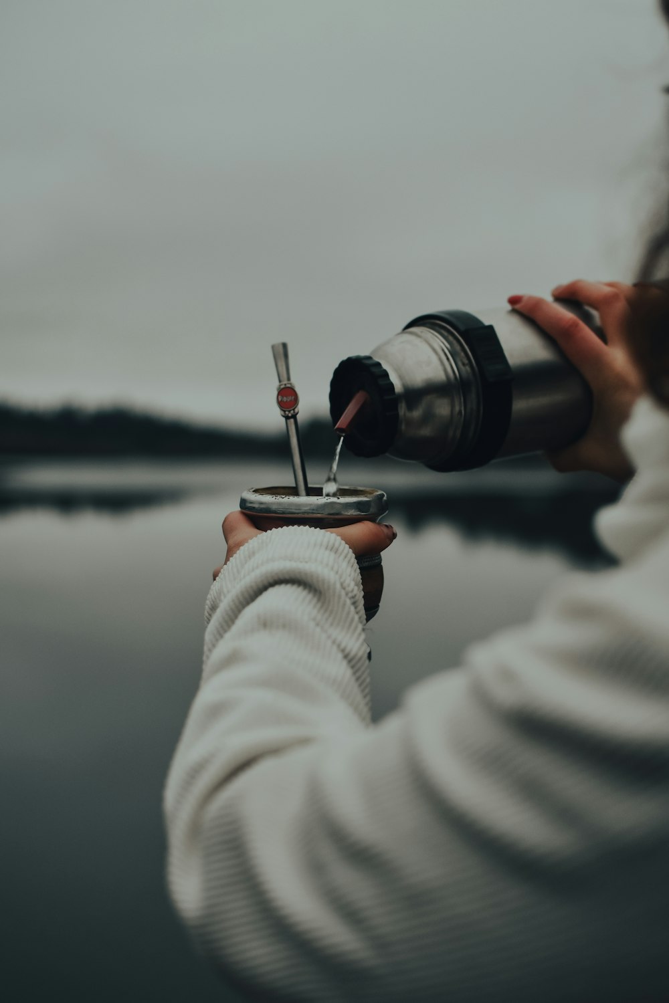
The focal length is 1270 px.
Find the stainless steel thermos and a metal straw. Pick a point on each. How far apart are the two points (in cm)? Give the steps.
Stainless steel thermos: at (464, 390), depth ≈ 80.5 cm
Metal straw: at (290, 413), depth ≈ 90.0 cm
Offset across the image ≈ 11.4 cm
Depth offset = 90.0 - 80.5 = 9.5 cm
Straight-line distance = √(offset across the image² + depth offset²) = √(11.4² + 9.5²) = 14.8 cm
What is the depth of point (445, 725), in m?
0.524
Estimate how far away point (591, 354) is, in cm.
79.7
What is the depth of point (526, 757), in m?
0.504
